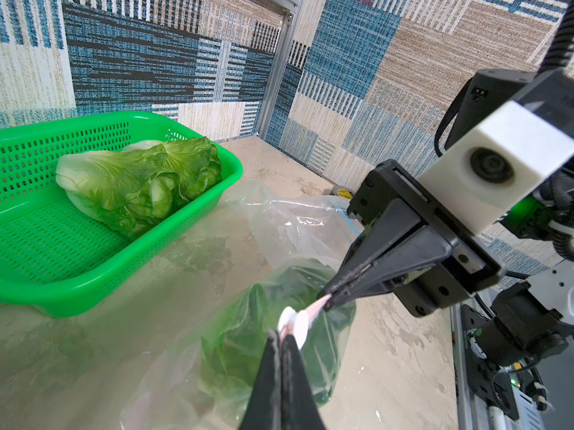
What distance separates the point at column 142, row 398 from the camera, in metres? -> Roughly 0.243m.
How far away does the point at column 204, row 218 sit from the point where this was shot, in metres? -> Roughly 0.458m.
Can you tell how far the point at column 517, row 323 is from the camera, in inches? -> Roughly 15.6in.
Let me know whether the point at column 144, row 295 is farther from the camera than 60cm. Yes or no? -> No.
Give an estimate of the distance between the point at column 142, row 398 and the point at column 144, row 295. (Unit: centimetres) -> Roughly 11.3cm.
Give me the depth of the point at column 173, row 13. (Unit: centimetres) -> Roughly 45.1cm.
